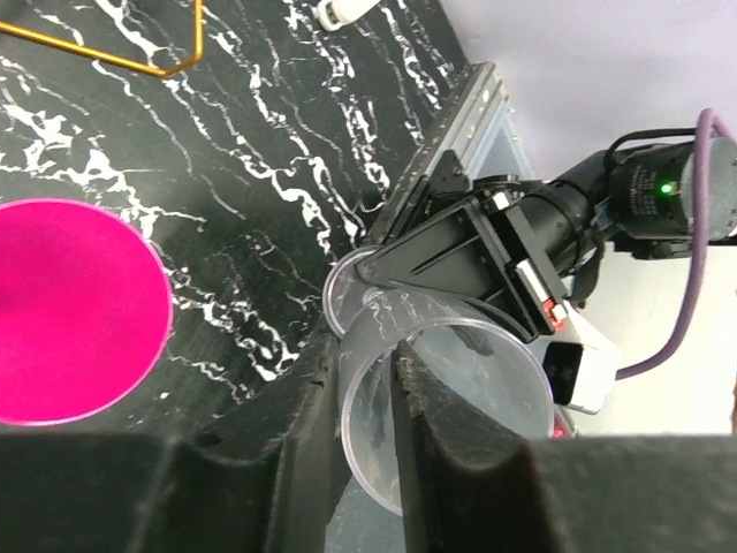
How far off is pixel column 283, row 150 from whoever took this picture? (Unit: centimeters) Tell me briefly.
The camera sees pixel column 283, row 150 at a depth of 46.8 centimeters.
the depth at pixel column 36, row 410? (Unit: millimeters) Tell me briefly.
Pixel column 36, row 410 appears at a camera distance of 180 millimeters.
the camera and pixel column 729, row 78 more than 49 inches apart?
no
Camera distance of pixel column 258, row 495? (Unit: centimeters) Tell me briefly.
Measured from the camera, pixel column 258, row 495 is 4.8 centimeters away.
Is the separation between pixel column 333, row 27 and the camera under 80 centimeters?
yes
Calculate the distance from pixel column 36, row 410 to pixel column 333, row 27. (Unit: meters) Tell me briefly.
The real-world distance between pixel column 36, row 410 and pixel column 333, row 27 is approximately 0.447 meters.
